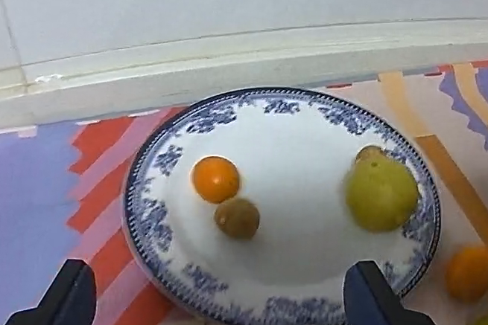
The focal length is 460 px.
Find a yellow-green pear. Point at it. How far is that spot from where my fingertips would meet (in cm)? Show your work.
Where the fingertips would meet: pixel (218, 270), depth ~ 13.1 cm
Yellow-green pear: pixel (382, 192), depth ~ 27.0 cm
Ahead = object depth - fingertip depth = 27.0 - 13.1 = 13.9 cm
Right of the fingertips ~ 10.1 cm
Down from the fingertips ~ -0.9 cm
Distance = sqrt(ahead**2 + right**2 + down**2) = sqrt(13.9**2 + 10.1**2 + (-0.9)**2) = 17.2 cm
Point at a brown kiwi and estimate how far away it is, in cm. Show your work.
Pixel: (237, 219)
Opposite edges: (214, 214), (259, 222)
Size in pixels = sqrt((259 - 214)**2 + (222 - 214)**2) = 46 px
Actual size ~ 2.9 cm
Distance = focal length * actual size / size in pixels = 460 * 2.9 / 46 = 29.0 cm
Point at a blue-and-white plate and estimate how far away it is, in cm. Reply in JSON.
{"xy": [285, 307], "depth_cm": 25.0}
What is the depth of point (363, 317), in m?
0.10
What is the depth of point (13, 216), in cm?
31.1
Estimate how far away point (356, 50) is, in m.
0.39
